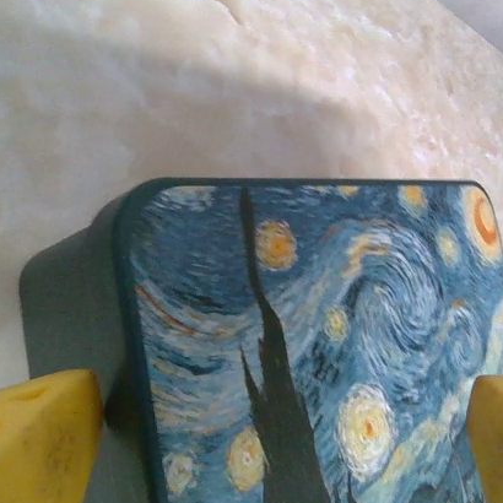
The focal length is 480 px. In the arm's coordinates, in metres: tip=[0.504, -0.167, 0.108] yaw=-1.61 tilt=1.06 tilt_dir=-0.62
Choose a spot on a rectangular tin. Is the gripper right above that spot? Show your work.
Rectangular tin: pixel (314, 328)
Spot straight below the gripper: (247, 397)
Error right in the image: about 0.019 m
Error up in the image: about 0.016 m
Image right, in the arm's axes = (cos(yaw), sin(yaw)) = (cos(-1.61), sin(-1.61)) = (-0.039, -0.999)
Image up, in the arm's axes = (-sin(yaw), cos(yaw)) = (0.999, -0.039)
Move = error right * image right + error up * image up = 0.019 * (-0.039, -0.999) + 0.016 * (0.999, -0.039) = (0.015, -0.020) m
Target = tip + move = (0.504, -0.167) + (0.015, -0.020) = (0.519, -0.187) m
Length of the move = sqrt(0.015^2 + (-0.020)^2) = 0.025 m
Lined up (within 0.02 m)? 0.025 >= 0.02, so no
